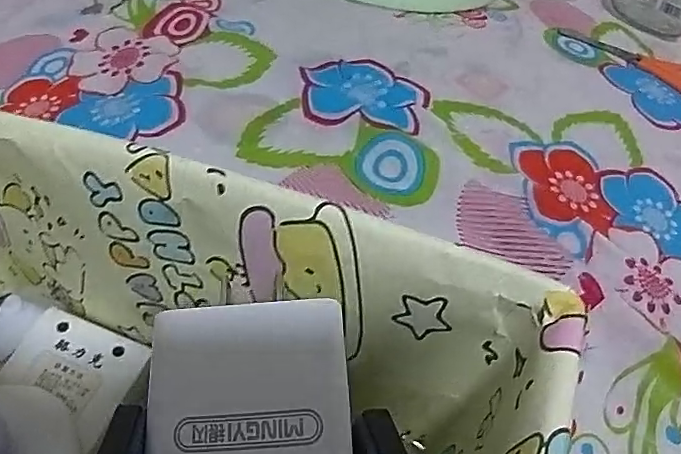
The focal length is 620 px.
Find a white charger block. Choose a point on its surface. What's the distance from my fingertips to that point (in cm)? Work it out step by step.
Where the fingertips would meet: at (257, 439), depth: about 12.9 cm
White charger block: at (248, 408), depth: about 11.1 cm
Forward = object depth - fingertip depth = 11.1 - 12.9 = -1.8 cm
Right of the fingertips: about -0.2 cm
Down from the fingertips: about -1.1 cm
Total distance = sqrt(forward^2 + right^2 + down^2) = sqrt((-1.8)^2 + (-0.2)^2 + (-1.1)^2) = 2.1 cm
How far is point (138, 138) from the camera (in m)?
0.308
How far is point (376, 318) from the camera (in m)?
0.144
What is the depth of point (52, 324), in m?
0.200
